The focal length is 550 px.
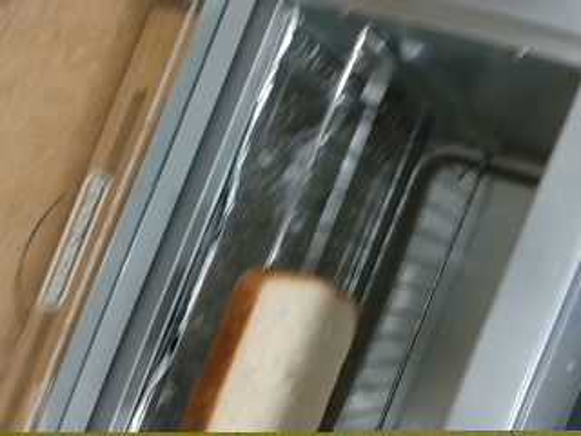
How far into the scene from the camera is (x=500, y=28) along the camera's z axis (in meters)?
0.220

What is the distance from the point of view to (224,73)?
0.272 metres

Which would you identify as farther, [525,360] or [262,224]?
[262,224]

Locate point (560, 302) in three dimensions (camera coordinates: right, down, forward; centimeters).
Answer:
(9.5, 3.2, 20.4)

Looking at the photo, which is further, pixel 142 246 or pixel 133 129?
pixel 133 129

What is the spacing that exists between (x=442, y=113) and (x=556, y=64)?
5.67 inches

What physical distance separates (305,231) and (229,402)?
0.155 m

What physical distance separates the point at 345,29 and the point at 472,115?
0.355 ft

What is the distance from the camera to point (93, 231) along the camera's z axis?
9.98 inches

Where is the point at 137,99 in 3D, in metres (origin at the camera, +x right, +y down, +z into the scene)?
(-0.087, -0.063, 0.300)

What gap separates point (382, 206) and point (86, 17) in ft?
0.824

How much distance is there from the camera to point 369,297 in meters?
0.453

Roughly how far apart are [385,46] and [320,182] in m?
0.118

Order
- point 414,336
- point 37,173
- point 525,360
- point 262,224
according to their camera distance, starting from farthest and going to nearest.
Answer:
point 414,336
point 262,224
point 37,173
point 525,360

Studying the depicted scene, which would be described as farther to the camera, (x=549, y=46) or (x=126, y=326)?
(x=126, y=326)

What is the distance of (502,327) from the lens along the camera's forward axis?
208 millimetres

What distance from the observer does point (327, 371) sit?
293mm

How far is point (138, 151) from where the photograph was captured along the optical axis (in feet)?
0.843

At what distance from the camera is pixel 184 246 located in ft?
0.897

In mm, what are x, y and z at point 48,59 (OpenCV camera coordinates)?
(-124, -77, 276)

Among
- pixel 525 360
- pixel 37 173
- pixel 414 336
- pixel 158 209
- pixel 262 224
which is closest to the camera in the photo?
pixel 525 360

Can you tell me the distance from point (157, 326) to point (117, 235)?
50mm

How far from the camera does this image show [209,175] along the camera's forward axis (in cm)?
27.2
